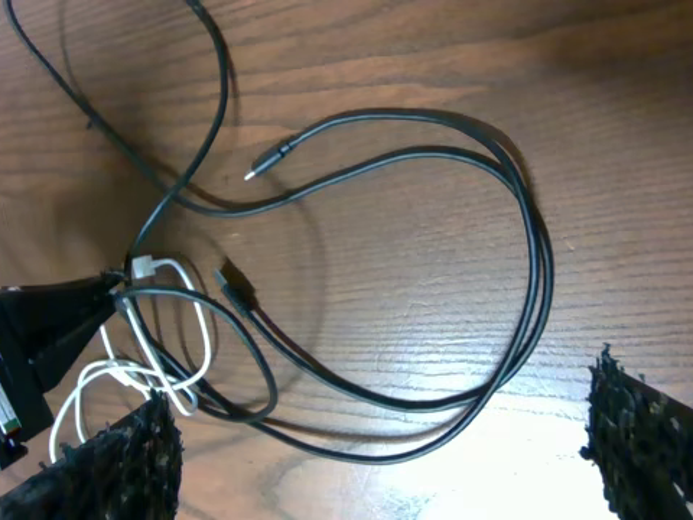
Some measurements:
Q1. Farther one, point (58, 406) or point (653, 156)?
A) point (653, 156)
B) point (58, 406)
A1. B

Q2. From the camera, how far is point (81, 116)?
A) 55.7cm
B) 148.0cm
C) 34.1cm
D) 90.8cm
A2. C

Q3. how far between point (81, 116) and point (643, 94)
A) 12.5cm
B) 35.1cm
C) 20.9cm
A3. B

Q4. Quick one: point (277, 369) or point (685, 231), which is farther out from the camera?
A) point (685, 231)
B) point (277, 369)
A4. B

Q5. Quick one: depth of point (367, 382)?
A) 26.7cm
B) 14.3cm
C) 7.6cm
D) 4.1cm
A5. A

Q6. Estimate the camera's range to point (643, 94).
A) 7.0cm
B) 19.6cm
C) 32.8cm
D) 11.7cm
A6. B

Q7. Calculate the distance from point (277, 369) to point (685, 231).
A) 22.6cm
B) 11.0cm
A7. A

